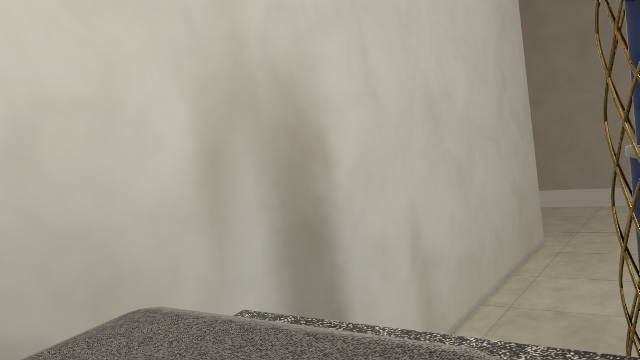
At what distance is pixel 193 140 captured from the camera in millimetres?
1974

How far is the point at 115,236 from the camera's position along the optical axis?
172.1 centimetres

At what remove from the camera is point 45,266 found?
1.550 meters

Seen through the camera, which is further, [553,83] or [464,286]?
[553,83]

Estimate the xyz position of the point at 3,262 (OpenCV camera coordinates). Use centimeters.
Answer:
(-79.2, 20.7, 146.5)

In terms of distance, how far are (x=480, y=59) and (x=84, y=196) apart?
3120 mm

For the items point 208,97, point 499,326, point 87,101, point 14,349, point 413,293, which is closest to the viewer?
point 14,349

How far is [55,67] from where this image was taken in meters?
1.597

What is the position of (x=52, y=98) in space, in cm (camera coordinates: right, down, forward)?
(-72.5, -22.1, 158.7)

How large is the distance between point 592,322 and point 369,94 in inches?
72.80

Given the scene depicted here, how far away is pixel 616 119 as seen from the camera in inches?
256.28

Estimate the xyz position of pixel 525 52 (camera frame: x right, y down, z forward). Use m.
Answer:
(2.437, -1.512, 6.942)

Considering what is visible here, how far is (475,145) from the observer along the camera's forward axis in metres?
3.916

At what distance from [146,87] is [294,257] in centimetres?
91.8

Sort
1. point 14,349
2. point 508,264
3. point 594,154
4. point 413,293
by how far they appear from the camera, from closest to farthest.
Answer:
point 14,349 < point 413,293 < point 508,264 < point 594,154

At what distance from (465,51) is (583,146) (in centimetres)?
361.3

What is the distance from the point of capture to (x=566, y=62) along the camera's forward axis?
6698 millimetres

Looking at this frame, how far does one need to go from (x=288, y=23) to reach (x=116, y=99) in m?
0.909

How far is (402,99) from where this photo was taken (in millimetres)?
3144

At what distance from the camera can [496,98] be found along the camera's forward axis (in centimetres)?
427.0

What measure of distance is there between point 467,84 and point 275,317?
2.614 m

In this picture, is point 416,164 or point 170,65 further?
point 416,164

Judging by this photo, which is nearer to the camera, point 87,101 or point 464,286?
point 87,101
